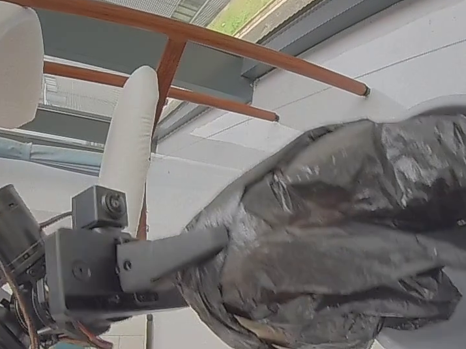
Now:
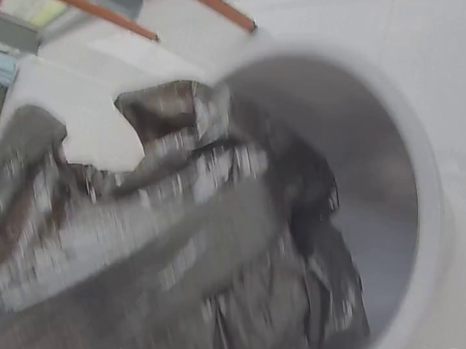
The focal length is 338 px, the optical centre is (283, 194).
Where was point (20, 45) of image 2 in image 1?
hidden
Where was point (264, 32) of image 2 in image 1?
[377, 93]
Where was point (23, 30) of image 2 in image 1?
hidden
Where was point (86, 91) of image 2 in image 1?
[213, 178]
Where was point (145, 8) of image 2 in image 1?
[256, 94]
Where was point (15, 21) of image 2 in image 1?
hidden
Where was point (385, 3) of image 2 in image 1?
out of view
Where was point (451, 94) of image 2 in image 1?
out of view
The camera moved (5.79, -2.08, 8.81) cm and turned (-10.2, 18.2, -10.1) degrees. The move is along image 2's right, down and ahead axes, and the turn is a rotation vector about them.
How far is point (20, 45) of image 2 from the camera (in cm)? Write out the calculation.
In image 1: hidden, so can't triangulate
Depth ≈ 165.2 cm
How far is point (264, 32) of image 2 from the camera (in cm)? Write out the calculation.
In image 1: (377, 93)
Lens distortion: too large to triangulate
Depth ≈ 54.9 cm
